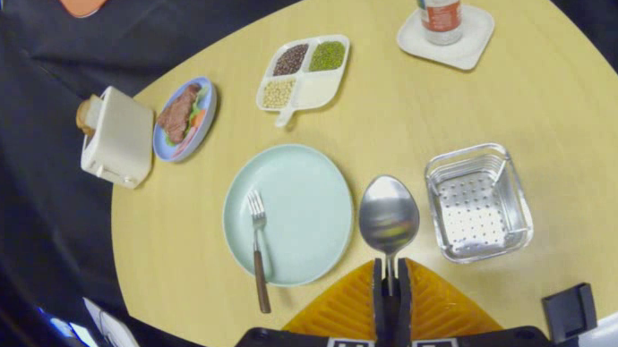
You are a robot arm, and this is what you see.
The wooden table at pixel <579, 105> is how far from the camera? Answer in cm.
=> 24.2
From where the camera stands, is the white coaster at pixel <466, 49> or point <617, 229> closer?
=> point <617, 229>
Depth difference? the fork at pixel <257, 247> vs. the metal cutlery holder at pixel <478, 202>. Answer in cm.
=> 11.7
Compute the depth of the pale green plate at pixel <302, 202> in camera coordinates. Answer in cm.
=> 39.1
How much distance lies between the pale green plate at pixel <302, 202> and the metal cutlery holder at pixel <478, 202>, point to point? Answer in cm.
=> 22.4
